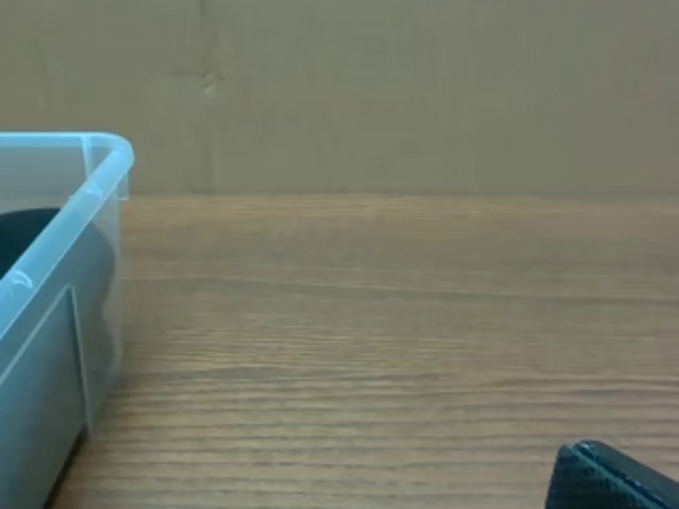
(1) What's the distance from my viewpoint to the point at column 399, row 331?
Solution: 0.456 m
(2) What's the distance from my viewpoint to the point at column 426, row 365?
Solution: 0.426 m
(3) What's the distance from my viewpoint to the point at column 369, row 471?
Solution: 0.350 m
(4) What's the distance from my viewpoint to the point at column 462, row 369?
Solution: 0.424 m
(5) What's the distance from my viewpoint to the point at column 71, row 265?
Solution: 0.290 m
